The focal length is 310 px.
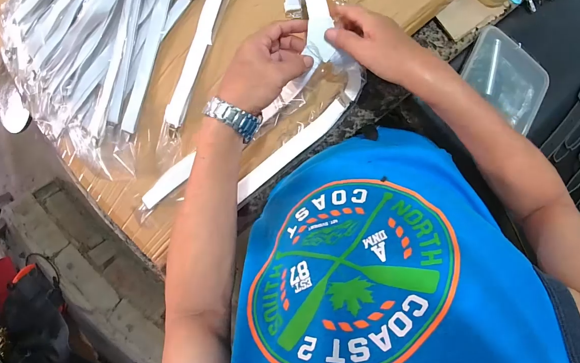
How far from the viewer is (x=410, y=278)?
0.20 metres

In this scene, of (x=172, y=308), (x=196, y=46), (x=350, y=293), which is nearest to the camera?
(x=350, y=293)

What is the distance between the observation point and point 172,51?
44.4 centimetres

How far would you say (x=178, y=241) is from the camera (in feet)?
1.01

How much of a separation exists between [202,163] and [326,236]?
0.467 feet

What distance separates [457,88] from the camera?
274 millimetres

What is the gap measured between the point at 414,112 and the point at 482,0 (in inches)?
9.10

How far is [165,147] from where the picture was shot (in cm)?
49.6

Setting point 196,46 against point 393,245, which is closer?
point 393,245

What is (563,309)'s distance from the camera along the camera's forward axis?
0.12 meters

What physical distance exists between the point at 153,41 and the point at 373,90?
365 mm

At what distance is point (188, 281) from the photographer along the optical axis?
1.000 feet

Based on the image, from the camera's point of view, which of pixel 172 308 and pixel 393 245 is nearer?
pixel 393 245

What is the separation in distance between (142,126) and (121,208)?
17.8cm

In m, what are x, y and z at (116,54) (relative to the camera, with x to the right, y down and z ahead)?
(-0.289, -0.209, 0.423)

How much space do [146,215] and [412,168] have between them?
461 millimetres

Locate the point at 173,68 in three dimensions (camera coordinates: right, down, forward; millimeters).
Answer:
(-191, -183, 457)

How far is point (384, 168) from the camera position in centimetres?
31.0

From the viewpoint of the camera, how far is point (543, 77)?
374 millimetres

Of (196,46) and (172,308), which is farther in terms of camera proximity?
(196,46)

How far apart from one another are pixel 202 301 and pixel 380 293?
190 millimetres

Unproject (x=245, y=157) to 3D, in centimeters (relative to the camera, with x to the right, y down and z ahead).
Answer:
(-7.0, -3.8, 48.8)

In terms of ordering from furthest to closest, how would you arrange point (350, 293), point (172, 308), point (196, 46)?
point (196, 46) > point (172, 308) > point (350, 293)
